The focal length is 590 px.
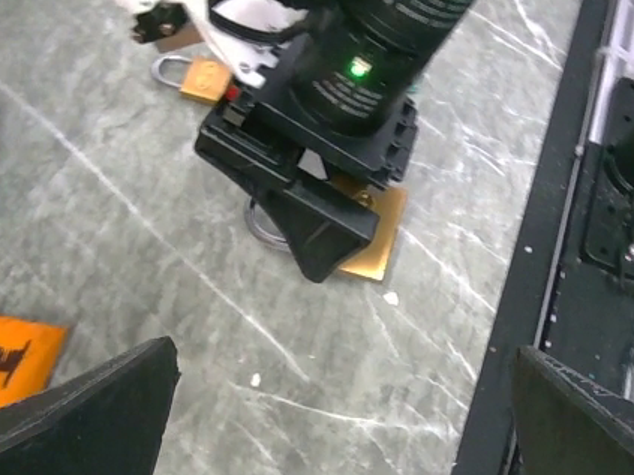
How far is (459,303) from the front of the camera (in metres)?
0.401

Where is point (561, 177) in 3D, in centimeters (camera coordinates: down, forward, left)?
(-4.9, 47.2, -20.1)

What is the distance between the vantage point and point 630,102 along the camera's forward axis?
1.641 ft

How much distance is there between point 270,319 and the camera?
382 millimetres

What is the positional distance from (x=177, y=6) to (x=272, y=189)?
0.316 ft

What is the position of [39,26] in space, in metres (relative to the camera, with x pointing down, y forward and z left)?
(-0.159, 0.475, 0.209)

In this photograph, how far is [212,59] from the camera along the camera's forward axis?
477 millimetres

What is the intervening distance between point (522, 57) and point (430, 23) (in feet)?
1.045

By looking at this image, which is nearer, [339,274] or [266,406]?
[266,406]

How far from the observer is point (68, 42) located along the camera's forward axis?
0.471m

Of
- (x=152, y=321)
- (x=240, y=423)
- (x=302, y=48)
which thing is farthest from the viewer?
(x=152, y=321)

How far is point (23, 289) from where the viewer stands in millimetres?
374

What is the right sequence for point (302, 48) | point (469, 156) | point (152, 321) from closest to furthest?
point (302, 48), point (152, 321), point (469, 156)

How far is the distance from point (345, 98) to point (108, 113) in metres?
0.232

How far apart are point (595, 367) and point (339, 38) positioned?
28.2 cm

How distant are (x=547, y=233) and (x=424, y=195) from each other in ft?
0.334

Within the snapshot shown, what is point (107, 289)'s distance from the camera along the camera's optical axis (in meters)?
0.380

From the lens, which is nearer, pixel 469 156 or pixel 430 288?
pixel 430 288

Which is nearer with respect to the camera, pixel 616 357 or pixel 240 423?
pixel 240 423

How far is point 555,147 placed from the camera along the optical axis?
486 millimetres

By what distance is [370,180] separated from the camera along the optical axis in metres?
0.300

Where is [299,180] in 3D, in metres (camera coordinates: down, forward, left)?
(-0.028, 0.303, 0.009)

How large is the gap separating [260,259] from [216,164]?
0.111m
